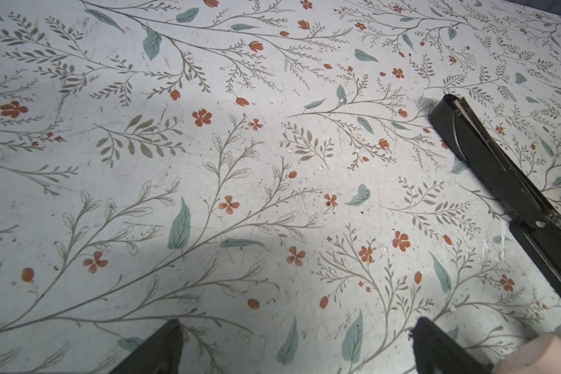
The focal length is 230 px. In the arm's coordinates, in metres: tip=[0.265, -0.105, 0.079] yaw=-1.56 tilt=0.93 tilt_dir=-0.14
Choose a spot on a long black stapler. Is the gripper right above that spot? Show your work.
Long black stapler: pixel (504, 177)
Where the gripper would land: (274, 327)
Gap right in the picture ≈ 0.216 m
Gap up in the picture ≈ 0.118 m
Picture right, in the arm's axes = (cos(yaw), sin(yaw)) = (cos(-1.56), sin(-1.56)) = (0.011, -1.000)
Picture up, in the arm's axes = (-sin(yaw), cos(yaw)) = (1.000, 0.011)
Move = gap right × picture right + gap up × picture up = 0.216 × (0.011, -1.000) + 0.118 × (1.000, 0.011) = (0.120, -0.215) m
New position = tip + move = (0.265, -0.105) + (0.120, -0.215) = (0.385, -0.320) m
Length of the move = √(0.120² + (-0.215)²) = 0.246 m
Lined up (within 0.02 m)? 0.246 ≥ 0.02, so no
